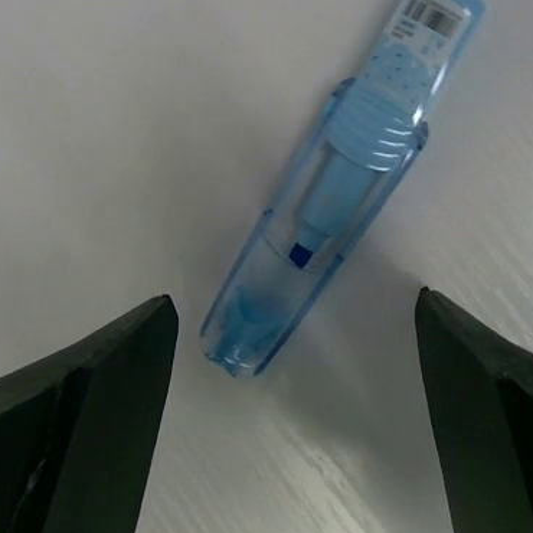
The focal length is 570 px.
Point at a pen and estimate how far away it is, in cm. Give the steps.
Position in the image: (368, 136)
Edges: (301, 148), (382, 204)
Apparent size = √((382 − 301)² + (204 − 148)²) = 98 px
Real size ≈ 2.5 cm
Distance = focal length × real size ÷ apparent size = 570 × 2.5 ÷ 98 = 14.5 cm
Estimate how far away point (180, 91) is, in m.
0.155
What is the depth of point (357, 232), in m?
0.146
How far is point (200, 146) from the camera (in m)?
0.155
